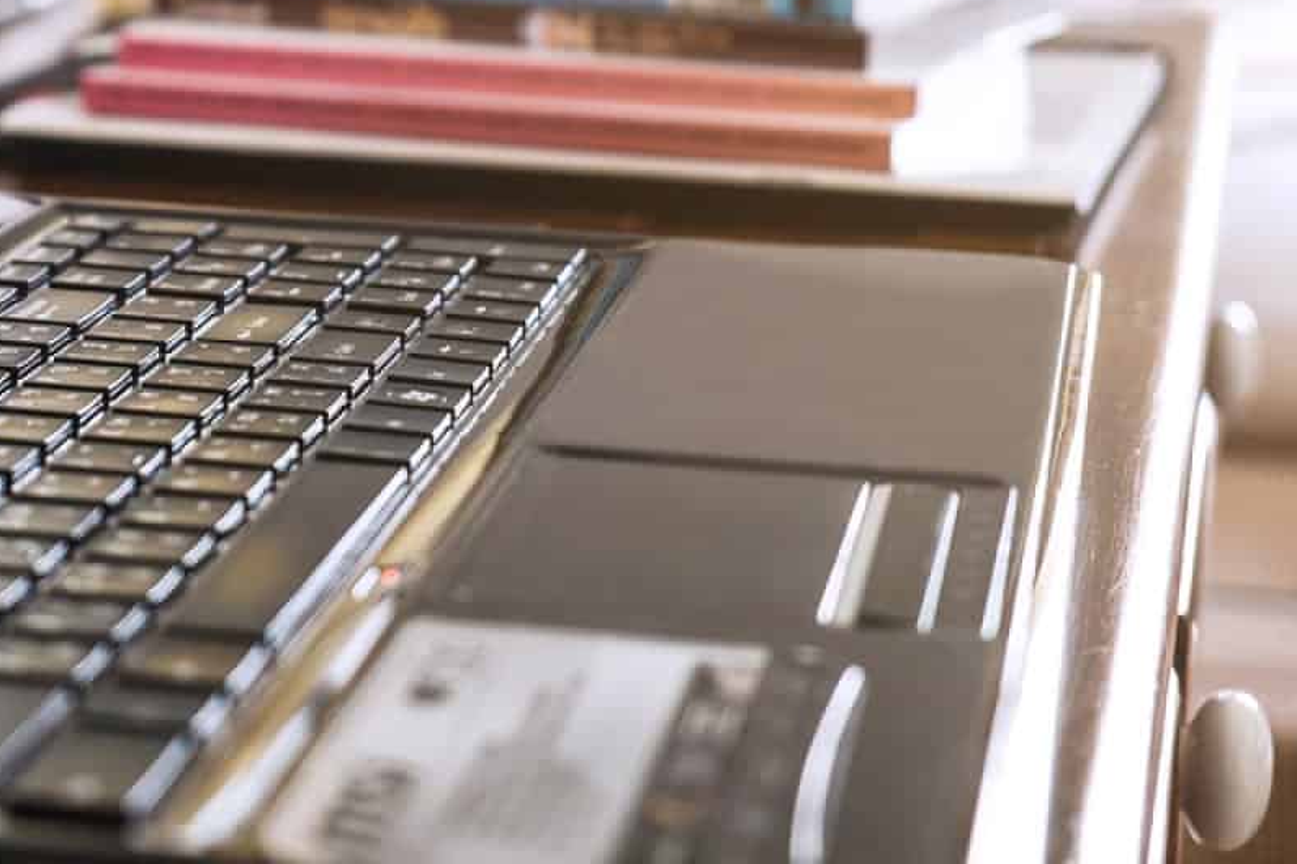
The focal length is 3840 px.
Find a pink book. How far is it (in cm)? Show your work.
Location: (545, 121)
Edges: (82, 89), (1016, 153)
Size in pixels = √((1016 − 82)² + (153 − 89)²) = 936 px
True size ≈ 23.3 cm
Distance = focal length × true size / size in pixels = 3840 × 23.3 / 936 = 95.6 cm
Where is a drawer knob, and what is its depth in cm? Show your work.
Location: (1227, 771)
Edges: (1220, 850), (1232, 693)
Size in pixels = √((1232 − 1220)² + (850 − 693)²) = 157 px
True size ≈ 3.4 cm
Distance = focal length × true size / size in pixels = 3840 × 3.4 / 157 = 83.2 cm
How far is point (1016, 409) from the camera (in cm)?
73.6
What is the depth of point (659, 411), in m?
0.733
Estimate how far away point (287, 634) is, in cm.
64.0
